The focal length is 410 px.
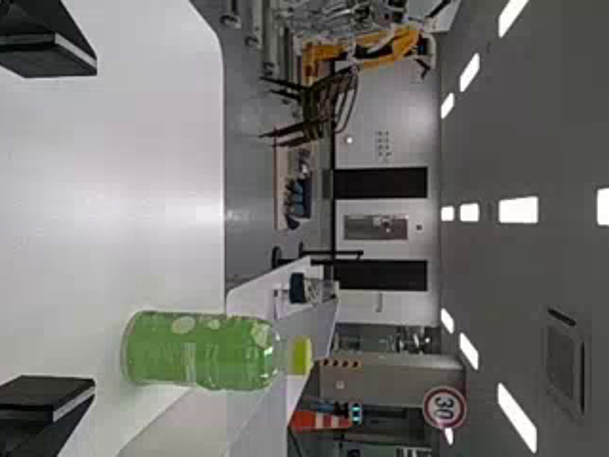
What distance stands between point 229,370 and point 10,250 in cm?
17.7

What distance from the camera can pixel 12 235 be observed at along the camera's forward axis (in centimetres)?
23.5

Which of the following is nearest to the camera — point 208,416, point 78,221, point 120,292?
point 78,221

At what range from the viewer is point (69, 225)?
0.282 metres

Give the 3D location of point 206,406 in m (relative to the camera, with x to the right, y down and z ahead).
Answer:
(-0.100, 0.181, 0.416)

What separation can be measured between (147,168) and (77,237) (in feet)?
0.378

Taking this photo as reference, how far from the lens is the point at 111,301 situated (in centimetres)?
32.7

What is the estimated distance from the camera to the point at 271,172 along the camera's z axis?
4566mm

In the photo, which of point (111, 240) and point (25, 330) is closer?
point (25, 330)

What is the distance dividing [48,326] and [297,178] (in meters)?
5.052

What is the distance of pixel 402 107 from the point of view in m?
8.111

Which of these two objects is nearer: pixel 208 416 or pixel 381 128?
pixel 208 416

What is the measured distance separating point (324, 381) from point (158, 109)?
8.077 m

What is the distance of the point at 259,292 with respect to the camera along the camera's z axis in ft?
3.889

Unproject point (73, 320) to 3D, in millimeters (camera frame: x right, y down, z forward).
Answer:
(-162, 65, 284)

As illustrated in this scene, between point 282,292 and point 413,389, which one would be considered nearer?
point 282,292

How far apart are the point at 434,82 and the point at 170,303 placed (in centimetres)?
846.6

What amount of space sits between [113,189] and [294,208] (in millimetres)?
4808

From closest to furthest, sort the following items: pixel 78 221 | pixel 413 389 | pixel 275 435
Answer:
pixel 78 221 < pixel 275 435 < pixel 413 389

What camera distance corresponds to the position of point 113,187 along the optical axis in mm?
333

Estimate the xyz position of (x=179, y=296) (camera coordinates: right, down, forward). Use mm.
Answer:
(-137, 74, 449)

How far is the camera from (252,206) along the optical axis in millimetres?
3939

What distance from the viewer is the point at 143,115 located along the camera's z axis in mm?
381
